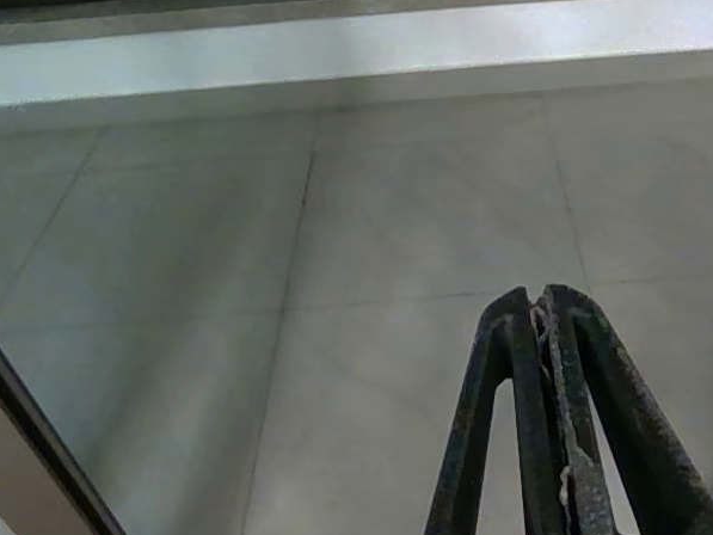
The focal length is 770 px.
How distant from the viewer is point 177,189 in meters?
2.00

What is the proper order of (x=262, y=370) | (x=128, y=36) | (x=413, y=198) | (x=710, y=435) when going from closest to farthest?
(x=710, y=435) → (x=262, y=370) → (x=413, y=198) → (x=128, y=36)

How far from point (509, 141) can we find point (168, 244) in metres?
0.87

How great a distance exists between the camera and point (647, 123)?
1.95m

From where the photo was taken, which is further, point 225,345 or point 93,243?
point 93,243

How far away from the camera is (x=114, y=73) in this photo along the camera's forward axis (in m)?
2.30

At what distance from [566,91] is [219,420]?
132.8 centimetres

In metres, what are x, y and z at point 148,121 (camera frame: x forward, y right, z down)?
(2.255, -0.558, -0.395)

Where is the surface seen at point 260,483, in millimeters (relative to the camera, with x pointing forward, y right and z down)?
(1287, -157, 360)

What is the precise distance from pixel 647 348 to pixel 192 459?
84.0cm

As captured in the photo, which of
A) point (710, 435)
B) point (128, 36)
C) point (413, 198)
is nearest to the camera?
point (710, 435)

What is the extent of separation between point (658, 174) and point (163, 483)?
50.44 inches

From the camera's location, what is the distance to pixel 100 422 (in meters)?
1.46

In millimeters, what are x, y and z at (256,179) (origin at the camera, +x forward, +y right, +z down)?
(1987, -241, -213)

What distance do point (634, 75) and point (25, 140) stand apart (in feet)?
5.51

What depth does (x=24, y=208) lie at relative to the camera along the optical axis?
202.7cm

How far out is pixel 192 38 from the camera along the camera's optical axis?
2229 mm

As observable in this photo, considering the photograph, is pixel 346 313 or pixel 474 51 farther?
pixel 474 51

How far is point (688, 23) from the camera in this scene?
2.11 meters

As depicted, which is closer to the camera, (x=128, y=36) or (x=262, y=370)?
(x=262, y=370)

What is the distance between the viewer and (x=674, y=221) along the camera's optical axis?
163.6cm

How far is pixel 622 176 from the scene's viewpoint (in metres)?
1.80

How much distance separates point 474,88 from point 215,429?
124.5 centimetres
